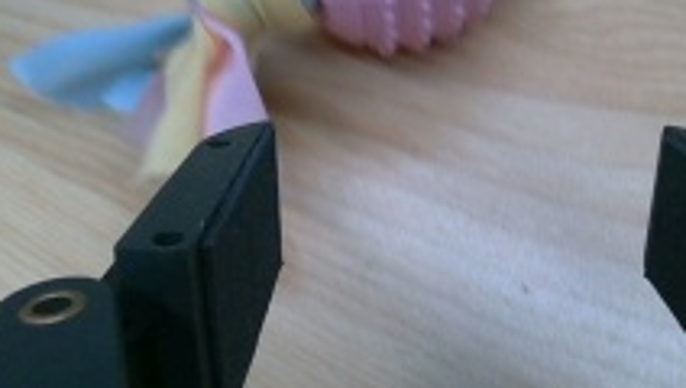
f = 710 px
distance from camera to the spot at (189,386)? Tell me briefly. I'd say 7.5 centimeters.
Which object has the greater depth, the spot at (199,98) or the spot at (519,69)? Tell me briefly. The spot at (519,69) is further away.
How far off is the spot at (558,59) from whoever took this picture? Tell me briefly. 17.3 centimeters or so.
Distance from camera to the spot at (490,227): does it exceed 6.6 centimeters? Yes
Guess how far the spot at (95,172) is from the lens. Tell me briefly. About 17.0 centimeters from the camera.
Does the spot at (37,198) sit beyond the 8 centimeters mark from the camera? Yes
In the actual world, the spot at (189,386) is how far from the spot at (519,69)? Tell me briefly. I'd say 12.6 centimeters.
